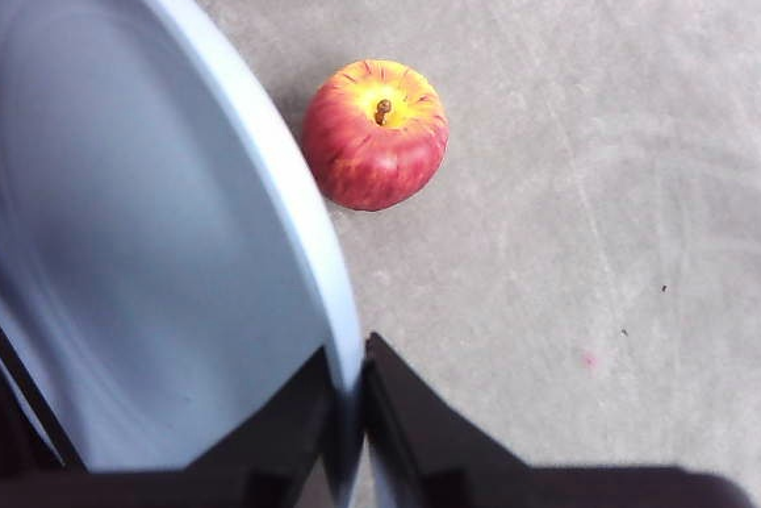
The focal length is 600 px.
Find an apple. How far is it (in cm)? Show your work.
Position in the image: (375, 133)
Edge pixels: (342, 69), (406, 197)
Span in the image = √((406 - 342)² + (197 - 69)²) = 143 px
Physical span ≈ 7.3 cm
Distance from the camera = focal length × physical span / span in the image = 600 × 7.3 / 143 = 30.6 cm
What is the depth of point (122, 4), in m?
0.132
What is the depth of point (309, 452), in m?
0.084
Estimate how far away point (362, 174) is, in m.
0.292
